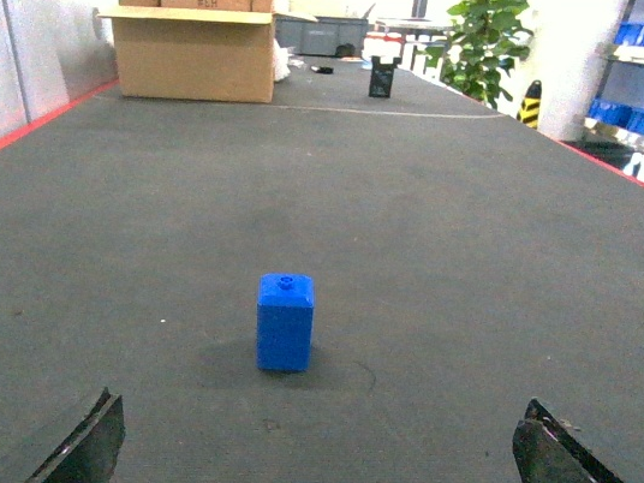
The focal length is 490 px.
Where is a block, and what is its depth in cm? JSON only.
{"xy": [285, 321], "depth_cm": 38.9}
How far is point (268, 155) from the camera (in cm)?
99.2
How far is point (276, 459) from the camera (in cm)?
33.8
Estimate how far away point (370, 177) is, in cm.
89.9
